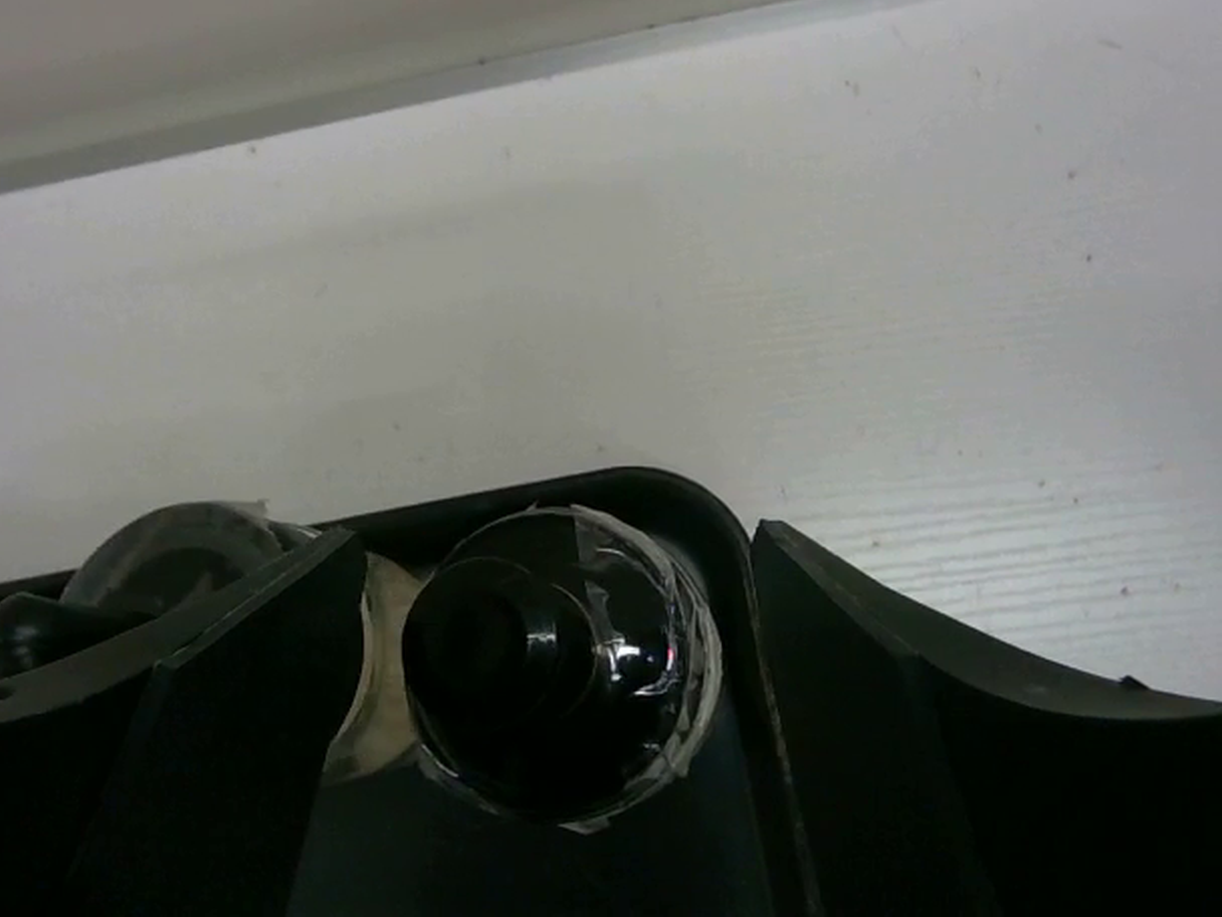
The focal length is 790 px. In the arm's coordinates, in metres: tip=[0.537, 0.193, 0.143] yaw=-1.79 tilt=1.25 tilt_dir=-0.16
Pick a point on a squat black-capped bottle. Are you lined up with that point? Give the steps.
Squat black-capped bottle: pixel (549, 686)
Where the gripper would land if lowered vertically: (555, 543)
Gap right in the picture ≈ 0.004 m
Gap up in the picture ≈ -0.027 m
Picture right, in the arm's axes = (cos(yaw), sin(yaw)) = (cos(-1.79), sin(-1.79)) = (-0.217, -0.976)
Picture up, in the arm's axes = (-sin(yaw), cos(yaw)) = (0.976, -0.217)
Move = gap right × picture right + gap up × picture up = 0.004 × (-0.217, -0.976) + (-0.027) × (0.976, -0.217) = (-0.027, 0.002) m
Goal = tip + move = (0.537, 0.193) + (-0.027, 0.002) = (0.510, 0.195) m
Distance to move = √((-0.027)² + 0.002²) = 0.027 m
Lined up (within 0.02 m)? 0.027 ≥ 0.02, so no
